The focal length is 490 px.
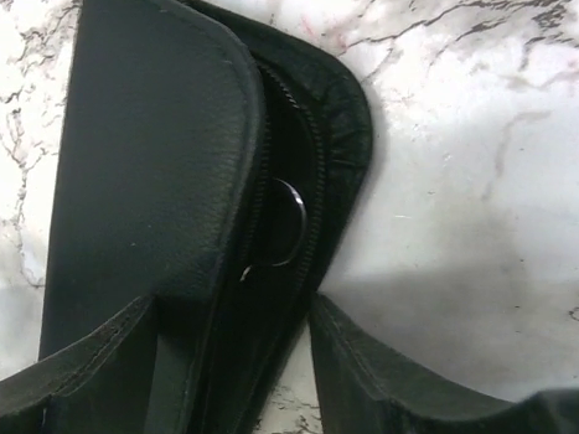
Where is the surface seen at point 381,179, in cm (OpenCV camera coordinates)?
(2.5, -1.0, 13.4)

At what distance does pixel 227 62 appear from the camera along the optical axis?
0.125 metres

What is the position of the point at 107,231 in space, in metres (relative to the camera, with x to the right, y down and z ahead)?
(-0.061, 0.005, 0.160)

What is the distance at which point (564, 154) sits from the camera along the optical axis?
4.42 inches

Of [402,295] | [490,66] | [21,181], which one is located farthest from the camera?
[21,181]

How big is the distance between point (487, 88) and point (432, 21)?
0.069 ft

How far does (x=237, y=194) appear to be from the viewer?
127 mm

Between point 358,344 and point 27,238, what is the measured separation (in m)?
0.194

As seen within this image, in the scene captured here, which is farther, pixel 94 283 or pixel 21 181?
pixel 21 181

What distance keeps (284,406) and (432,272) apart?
7.4cm

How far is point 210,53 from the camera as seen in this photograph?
127 mm

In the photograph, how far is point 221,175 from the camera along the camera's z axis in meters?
0.129

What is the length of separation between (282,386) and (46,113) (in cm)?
14.9

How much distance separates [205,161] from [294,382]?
0.268 feet

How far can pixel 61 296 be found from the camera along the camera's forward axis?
0.185m

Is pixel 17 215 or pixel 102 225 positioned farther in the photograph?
pixel 17 215

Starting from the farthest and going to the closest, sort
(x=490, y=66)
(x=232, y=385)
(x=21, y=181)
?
(x=21, y=181), (x=232, y=385), (x=490, y=66)

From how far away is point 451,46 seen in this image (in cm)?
12.0

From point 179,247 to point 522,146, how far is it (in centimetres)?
9.2

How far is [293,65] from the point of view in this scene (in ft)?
0.445

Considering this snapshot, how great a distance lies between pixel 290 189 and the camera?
5.44 inches

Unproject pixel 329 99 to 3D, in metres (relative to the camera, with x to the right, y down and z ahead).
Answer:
(0.010, -0.031, 0.133)

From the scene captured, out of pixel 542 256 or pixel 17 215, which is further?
pixel 17 215
